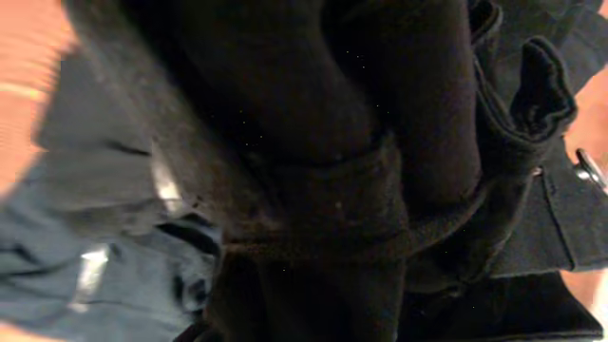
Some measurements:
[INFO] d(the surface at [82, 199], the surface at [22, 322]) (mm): 112
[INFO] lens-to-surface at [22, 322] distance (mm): 231
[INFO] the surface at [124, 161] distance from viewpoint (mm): 212
